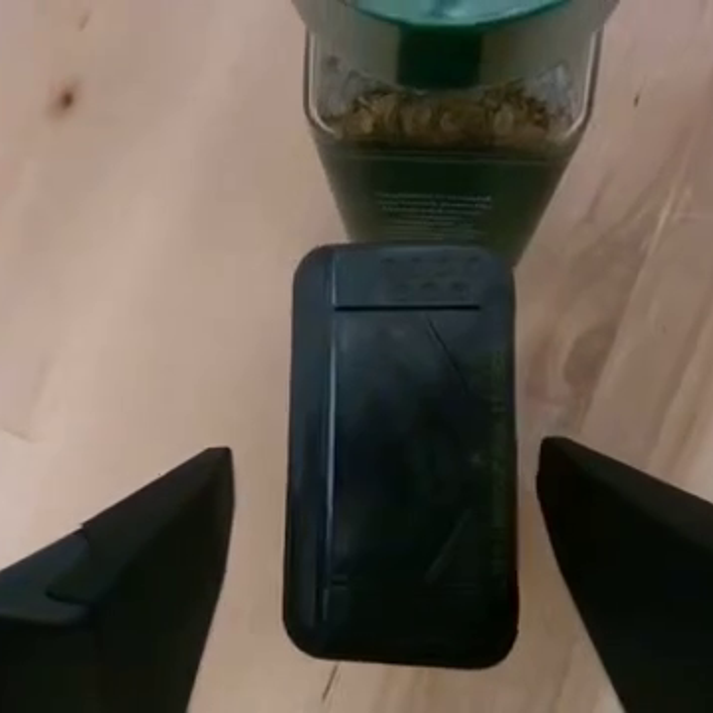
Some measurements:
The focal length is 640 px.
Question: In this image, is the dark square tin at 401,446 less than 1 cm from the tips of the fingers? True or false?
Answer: False

